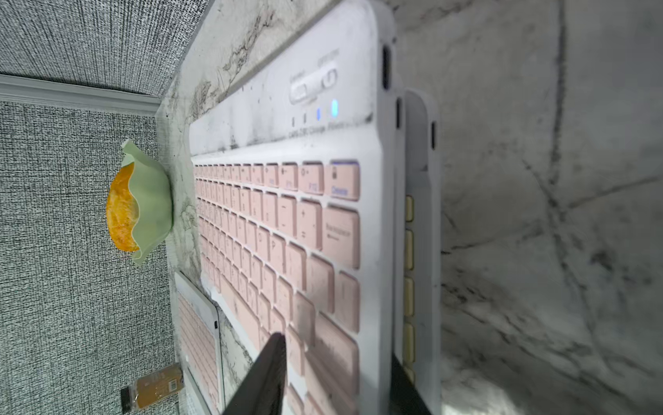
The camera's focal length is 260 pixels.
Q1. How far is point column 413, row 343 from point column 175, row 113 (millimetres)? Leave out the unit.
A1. 481

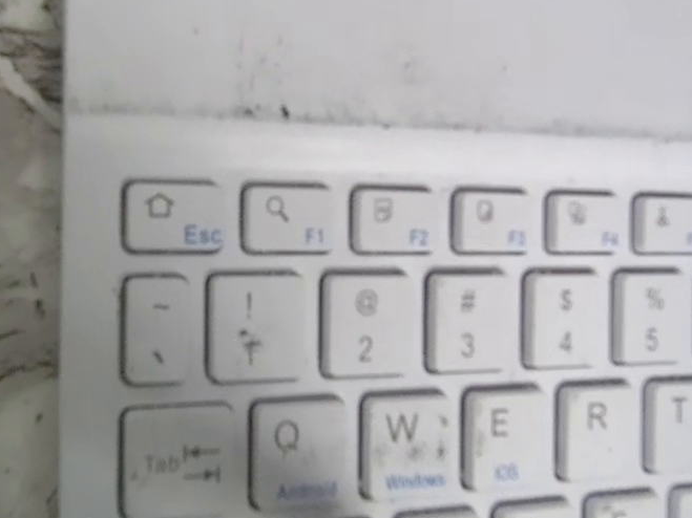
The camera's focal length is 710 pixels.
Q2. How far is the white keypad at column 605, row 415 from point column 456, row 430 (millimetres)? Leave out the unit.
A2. 25

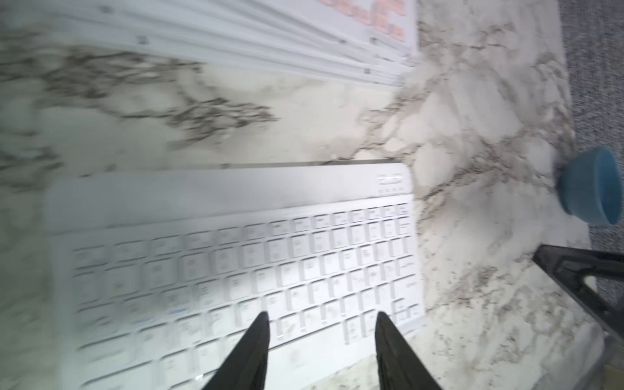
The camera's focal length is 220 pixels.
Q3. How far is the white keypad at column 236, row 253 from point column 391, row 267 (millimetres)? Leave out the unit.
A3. 131

